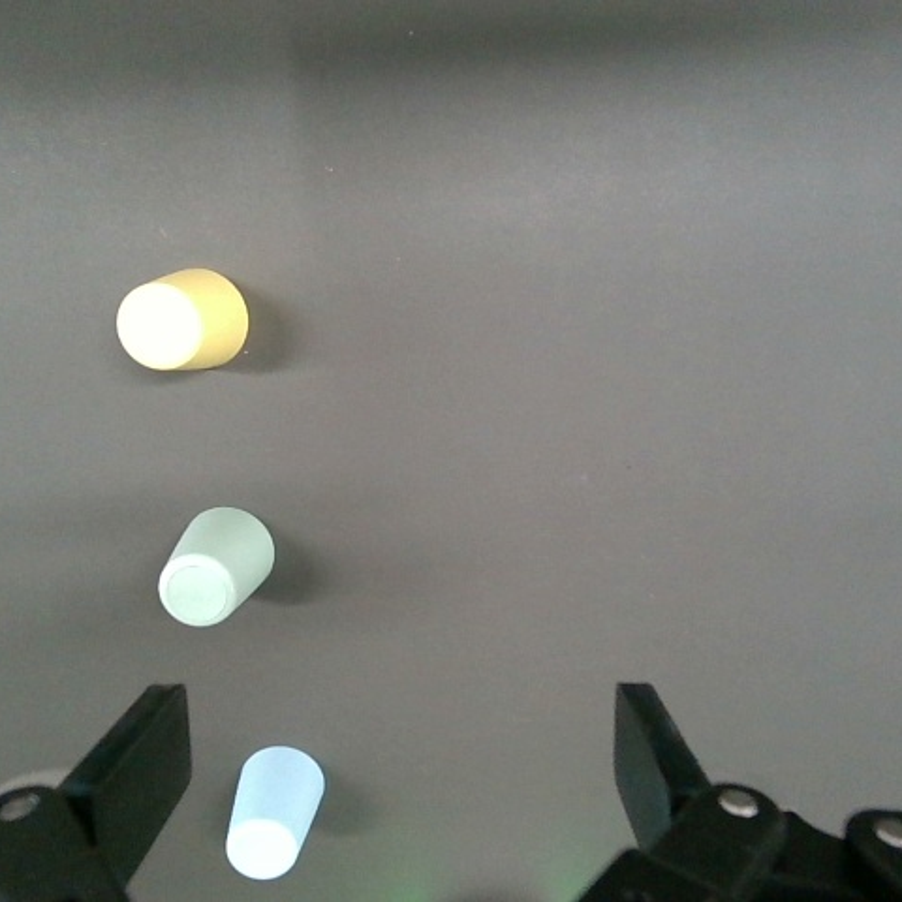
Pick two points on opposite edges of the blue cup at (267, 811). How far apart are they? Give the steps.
Physical size ~ 6.7 cm
Edge pixels: (233, 802), (311, 824)
Size in the image = sqrt((311 - 233)**2 + (824 - 802)**2) = 81 px
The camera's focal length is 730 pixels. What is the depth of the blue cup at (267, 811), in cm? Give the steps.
Depth = focal length * physical size / size in the image = 730 * 6.7 / 81 = 60.4 cm
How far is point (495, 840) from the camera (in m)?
0.675
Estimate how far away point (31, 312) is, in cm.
55.4
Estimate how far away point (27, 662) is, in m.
0.626
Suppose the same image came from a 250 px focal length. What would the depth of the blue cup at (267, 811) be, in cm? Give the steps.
Depth = focal length * physical size / size in the image = 250 * 6.7 / 81 = 20.7 cm
